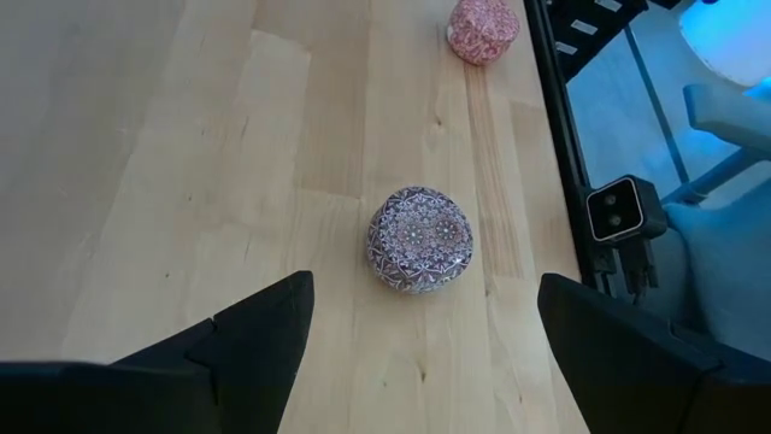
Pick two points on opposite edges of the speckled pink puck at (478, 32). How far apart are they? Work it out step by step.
True span ≈ 6.4 cm
Edges: (447, 32), (517, 32)
Span in pixels = 517 - 447 = 70 px
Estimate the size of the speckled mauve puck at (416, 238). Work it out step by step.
True span ≈ 6.2 cm
Edges: (391, 195), (444, 284)
Span in pixels = √((444 - 391)² + (284 - 195)²) = 104 px
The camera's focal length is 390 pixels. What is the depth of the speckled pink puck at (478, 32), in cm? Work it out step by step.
Depth = focal length × true span / span in pixels = 390 × 6.4 / 70 = 35.7 cm
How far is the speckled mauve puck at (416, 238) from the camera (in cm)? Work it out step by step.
Depth = focal length × true span / span in pixels = 390 × 6.2 / 104 = 23.2 cm
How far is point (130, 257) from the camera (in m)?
0.209
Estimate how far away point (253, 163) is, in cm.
25.7
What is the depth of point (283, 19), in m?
0.320
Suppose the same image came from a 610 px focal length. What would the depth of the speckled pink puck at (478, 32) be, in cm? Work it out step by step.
Depth = focal length × true span / span in pixels = 610 × 6.4 / 70 = 55.8 cm
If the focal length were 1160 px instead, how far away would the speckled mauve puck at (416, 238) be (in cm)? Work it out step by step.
Depth = focal length × true span / span in pixels = 1160 × 6.2 / 104 = 69.2 cm
